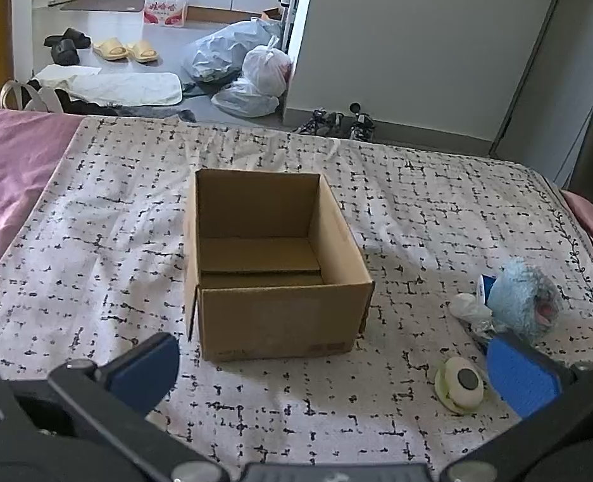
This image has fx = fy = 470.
The spot at column 286, row 353 or the cardboard box @ column 272, row 265: which one is farther away from the camera?
Answer:
That's the cardboard box @ column 272, row 265.
In three-dimensional space, how far apart are the spot at column 123, row 436 and the cardboard box @ column 272, row 265, in centimeters? Round it.
Answer:
Around 49 centimeters.
i need the depth for the spot at column 270, row 88
(Unit: centimeters) Round it.
Answer:
174 centimeters or so.
Could you estimate how far the spot at column 523, row 11 is from the camera, in centimeters? Round it.
Answer:
About 152 centimeters.
Work out how far the spot at column 381, row 306 is from the camera's viewpoint. (Unit: centimeters) Round it.
Answer:
The depth is 54 centimeters.
